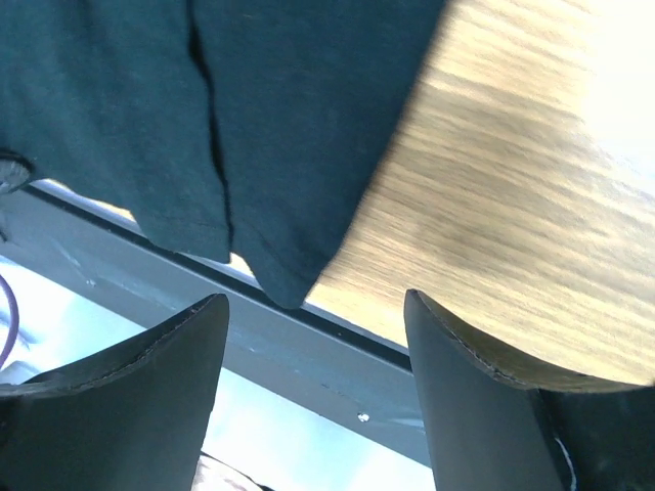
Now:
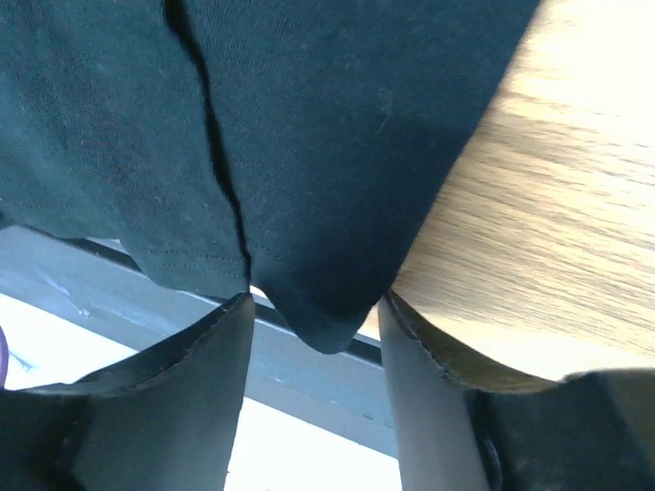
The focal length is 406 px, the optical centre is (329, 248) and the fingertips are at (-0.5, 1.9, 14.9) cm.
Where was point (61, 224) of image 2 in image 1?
[81, 188]
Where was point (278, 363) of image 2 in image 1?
[253, 334]
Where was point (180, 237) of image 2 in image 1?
[180, 207]
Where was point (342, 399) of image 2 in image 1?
[304, 368]
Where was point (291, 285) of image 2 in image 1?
[263, 251]
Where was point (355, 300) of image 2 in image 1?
[311, 262]
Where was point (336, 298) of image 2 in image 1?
[297, 261]
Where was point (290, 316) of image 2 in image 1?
[261, 277]
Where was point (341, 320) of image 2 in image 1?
[299, 279]
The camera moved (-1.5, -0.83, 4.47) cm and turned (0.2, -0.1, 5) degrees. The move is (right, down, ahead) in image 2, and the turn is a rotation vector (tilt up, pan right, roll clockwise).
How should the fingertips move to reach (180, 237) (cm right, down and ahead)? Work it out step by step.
In image 1: (180, 207)
Lens distortion: small
With the camera's turn undone = (180, 207) rotated by (-0.2, 0.1, -5) degrees = (178, 222)
Disparity in y = 222 − 237 = -15 px
Pixels from centre = 222 − 248 = -26 px
Depth = (focal length × move down − pixels from centre × move ahead) ÷ disparity = (406 × (-0.83) − (-26) × 4.47) ÷ (-15) = (-336.98 − (-116.22)) ÷ (-15) = -220.76 ÷ (-15) = 14.7 cm
Right of the camera = (x − centre x) × depth ÷ focal length = (180 − 329) × 14.7 ÷ 406 = -5.4 cm
Down from the camera = (y − centre y) × depth ÷ focal length = (237 − 248) × 14.7 ÷ 406 = -0.4 cm
Offset = (right, down, depth) − fingertips = (-5.4, -0.4, 14.7) − (-0.5, 1.9, 14.9) = (-4.9, -2.3, -0.2) cm
Between the fingers? no
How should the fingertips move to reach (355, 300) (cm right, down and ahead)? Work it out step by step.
In image 1: (311, 262)
Lens distortion: small
With the camera's turn undone = (311, 262) rotated by (-0.2, 0.1, -5) degrees = (313, 265)
Disparity in x = 313 − 355 = -42 px
Pixels from centre = 313 − 329 = -16 px
Depth = (focal length × move right − pixels from centre × move ahead) ÷ disparity = (406 × (-1.5) − (-16) × 4.47) ÷ (-42) = (-609 − (-71.52)) ÷ (-42) = -537.48 ÷ (-42) = 12.8 cm
Right of the camera = (x − centre x) × depth ÷ focal length = (355 − 329) × 12.8 ÷ 406 = 0.8 cm
Down from the camera = (y − centre y) × depth ÷ focal length = (300 − 248) × 12.8 ÷ 406 = 1.6 cm
Offset = (right, down, depth) − fingertips = (0.8, 1.6, 12.8) − (-0.5, 1.9, 14.9) = (1.3, -0.3, -2.1) cm
Between the fingers? maybe
